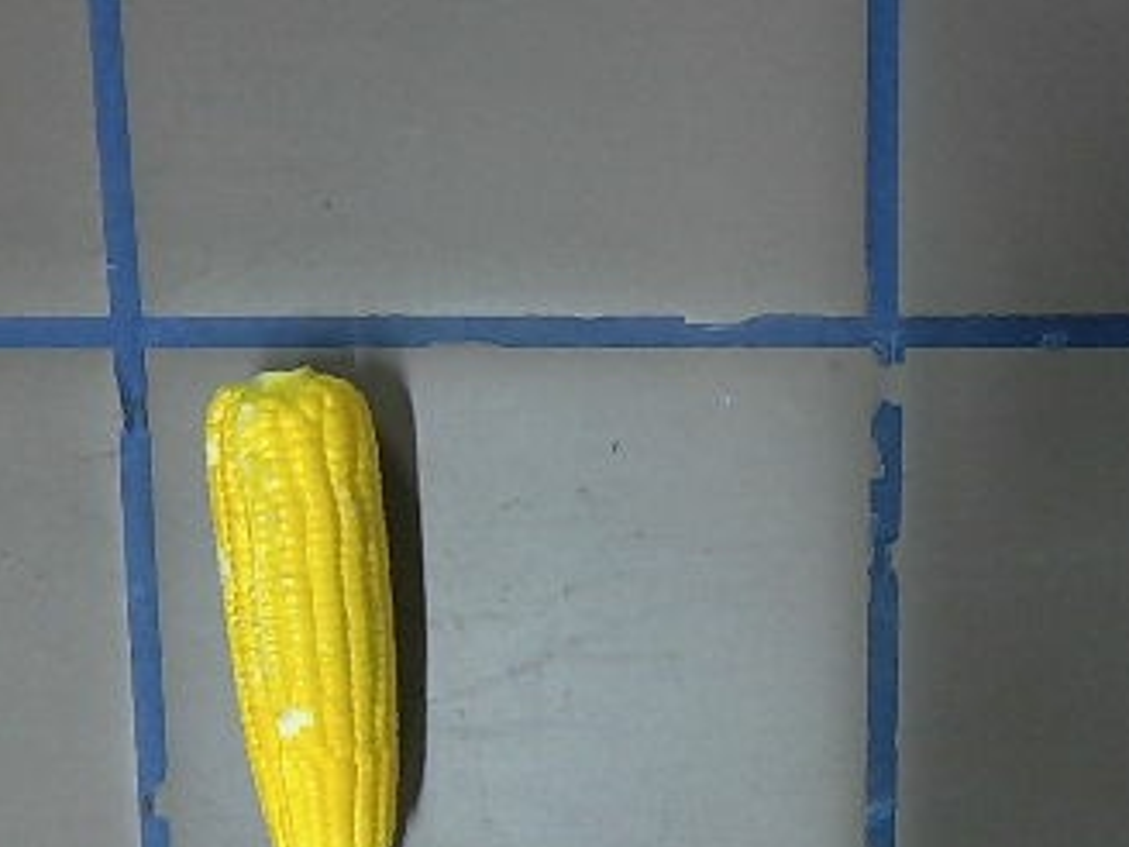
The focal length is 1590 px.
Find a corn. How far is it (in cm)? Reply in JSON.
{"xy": [294, 469], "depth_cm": 46.8}
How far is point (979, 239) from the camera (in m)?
0.489
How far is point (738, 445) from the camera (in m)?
0.501
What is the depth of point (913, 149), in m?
0.485
